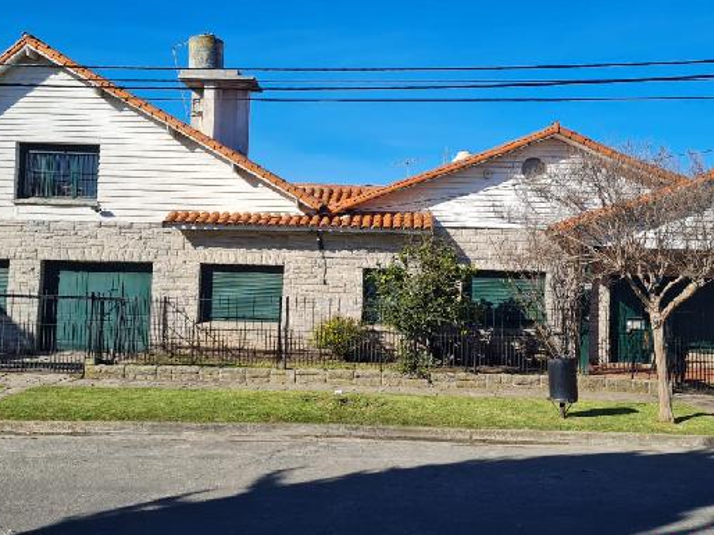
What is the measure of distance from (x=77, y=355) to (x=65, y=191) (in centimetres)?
384

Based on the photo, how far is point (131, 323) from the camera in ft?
65.0

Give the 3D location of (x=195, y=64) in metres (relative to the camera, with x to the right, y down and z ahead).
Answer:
(-4.13, -5.18, 23.13)

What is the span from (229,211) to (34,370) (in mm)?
5314

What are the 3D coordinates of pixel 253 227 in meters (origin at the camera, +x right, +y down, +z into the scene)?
(-2.17, -0.85, 19.07)

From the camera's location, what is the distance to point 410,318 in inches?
674

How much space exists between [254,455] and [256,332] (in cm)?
912

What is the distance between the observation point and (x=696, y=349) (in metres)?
18.9

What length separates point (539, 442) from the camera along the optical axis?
39.3ft

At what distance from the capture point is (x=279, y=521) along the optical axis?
7346 mm

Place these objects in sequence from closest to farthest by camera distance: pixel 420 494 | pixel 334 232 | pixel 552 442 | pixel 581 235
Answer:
pixel 420 494 → pixel 552 442 → pixel 581 235 → pixel 334 232

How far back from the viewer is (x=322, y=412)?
527 inches

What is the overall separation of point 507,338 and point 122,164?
9318 millimetres

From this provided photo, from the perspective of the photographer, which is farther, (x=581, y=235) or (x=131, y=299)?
(x=131, y=299)

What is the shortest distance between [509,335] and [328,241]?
14.3 ft

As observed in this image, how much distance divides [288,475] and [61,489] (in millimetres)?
2172

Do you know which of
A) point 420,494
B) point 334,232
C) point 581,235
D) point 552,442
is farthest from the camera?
point 334,232

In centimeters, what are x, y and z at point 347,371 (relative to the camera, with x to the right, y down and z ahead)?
(-16, 193, 1678)

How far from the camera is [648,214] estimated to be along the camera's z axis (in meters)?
14.6

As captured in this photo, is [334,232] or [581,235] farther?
[334,232]

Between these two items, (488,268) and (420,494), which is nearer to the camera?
(420,494)

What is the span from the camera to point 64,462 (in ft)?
32.5

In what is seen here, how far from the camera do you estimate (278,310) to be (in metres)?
19.7
